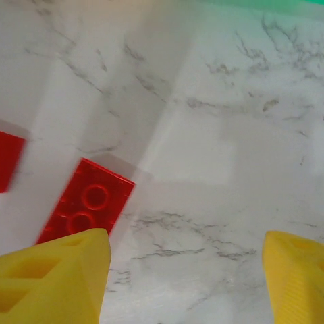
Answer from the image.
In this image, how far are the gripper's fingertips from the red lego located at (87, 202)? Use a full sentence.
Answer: The red lego located at (87, 202) is located 0.069 m from the end effector's fingertips.
